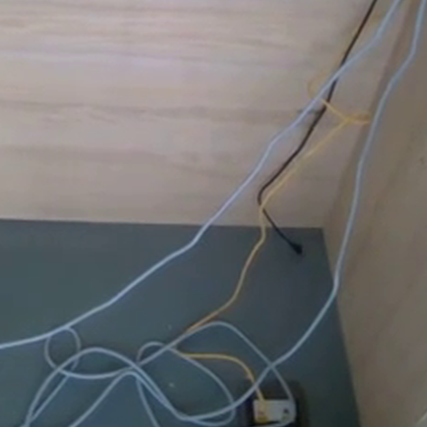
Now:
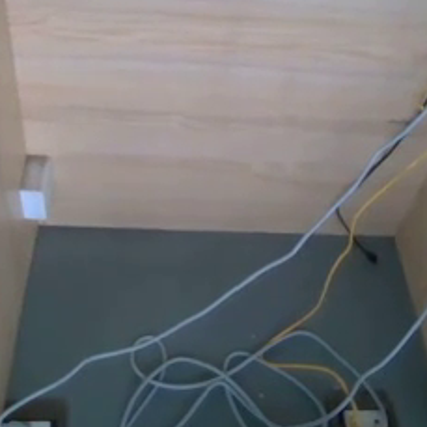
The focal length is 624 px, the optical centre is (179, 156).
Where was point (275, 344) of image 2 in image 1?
[190, 334]
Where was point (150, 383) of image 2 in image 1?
[60, 372]
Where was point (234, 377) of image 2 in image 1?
[144, 367]
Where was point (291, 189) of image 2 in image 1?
[211, 180]
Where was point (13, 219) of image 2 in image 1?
out of view
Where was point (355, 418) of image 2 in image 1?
[262, 407]
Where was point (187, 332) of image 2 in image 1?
[103, 322]
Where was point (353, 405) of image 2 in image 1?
[259, 394]
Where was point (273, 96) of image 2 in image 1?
[177, 86]
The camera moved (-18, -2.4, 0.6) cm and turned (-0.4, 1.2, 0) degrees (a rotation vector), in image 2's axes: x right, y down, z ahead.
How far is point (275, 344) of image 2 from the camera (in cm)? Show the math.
In image 1: (190, 334)
Lens distortion: small
Without the rotation = (190, 334) rotated by (0.4, -1.2, 0) degrees = (177, 329)
Shift in x = 177 - 275 = -98 px
Pixels from centre = 177 - 179 = -2 px
Depth = (focal length · move right - pixels from centre · move ahead) / shift = (624 · (-18) - (-2) · 0.6) / (-98) = (-11232 - (-1.2)) / (-98) = -11230.8 / (-98) = 114.6 cm
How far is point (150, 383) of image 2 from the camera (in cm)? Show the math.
In image 1: (60, 372)
Lens distortion: small
Without the rotation = (60, 372) rotated by (0.4, -1.2, 0) degrees = (47, 368)
Shift in x = 47 - 150 = -103 px
Pixels from centre = 47 - 179 = -132 px
Depth = (focal length · move right - pixels from centre · move ahead) / shift = (624 · (-18) - (-132) · 0.6) / (-103) = (-11232 - (-79.2)) / (-103) = -11152.8 / (-103) = 108.3 cm
